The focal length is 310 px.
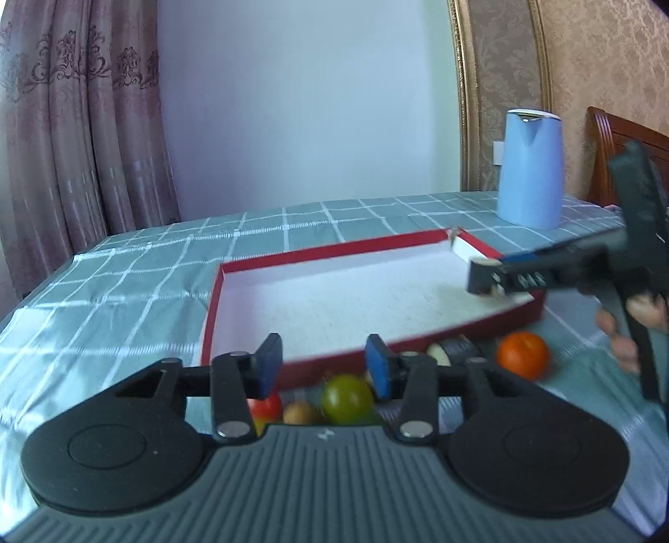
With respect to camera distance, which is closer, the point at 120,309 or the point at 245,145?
the point at 120,309

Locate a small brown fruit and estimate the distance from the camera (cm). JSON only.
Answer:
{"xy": [298, 412], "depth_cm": 17.9}

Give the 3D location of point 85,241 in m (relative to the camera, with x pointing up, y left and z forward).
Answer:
(0.072, 0.742, 0.751)

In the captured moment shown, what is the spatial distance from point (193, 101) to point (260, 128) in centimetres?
34.2

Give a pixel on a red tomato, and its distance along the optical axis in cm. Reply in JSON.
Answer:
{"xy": [268, 407], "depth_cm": 18.6}

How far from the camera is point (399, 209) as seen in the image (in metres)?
0.65

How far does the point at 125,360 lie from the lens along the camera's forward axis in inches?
9.78

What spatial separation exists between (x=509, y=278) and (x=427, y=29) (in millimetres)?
1180

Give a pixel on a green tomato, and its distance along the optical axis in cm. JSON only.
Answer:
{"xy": [347, 399], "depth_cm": 17.8}

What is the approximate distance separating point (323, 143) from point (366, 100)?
243mm

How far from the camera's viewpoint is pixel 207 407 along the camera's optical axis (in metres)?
0.20

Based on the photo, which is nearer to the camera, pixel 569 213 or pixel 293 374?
pixel 293 374

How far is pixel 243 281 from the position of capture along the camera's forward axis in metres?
0.37

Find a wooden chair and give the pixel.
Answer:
[615, 138]

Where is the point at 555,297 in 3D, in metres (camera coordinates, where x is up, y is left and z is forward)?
(-0.039, -0.271, 0.294)

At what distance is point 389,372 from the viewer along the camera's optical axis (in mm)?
97

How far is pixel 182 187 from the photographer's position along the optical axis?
50.73 inches

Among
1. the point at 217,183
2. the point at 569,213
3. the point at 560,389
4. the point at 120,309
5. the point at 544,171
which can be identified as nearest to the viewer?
the point at 560,389

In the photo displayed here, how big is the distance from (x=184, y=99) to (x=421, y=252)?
1.24 metres

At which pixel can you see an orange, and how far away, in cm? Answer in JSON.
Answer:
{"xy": [523, 355], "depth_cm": 18.9}

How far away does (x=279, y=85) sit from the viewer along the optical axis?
1.07 meters

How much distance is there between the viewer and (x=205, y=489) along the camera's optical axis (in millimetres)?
42

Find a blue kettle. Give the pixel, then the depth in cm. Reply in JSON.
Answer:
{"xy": [530, 167], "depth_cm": 48.0}
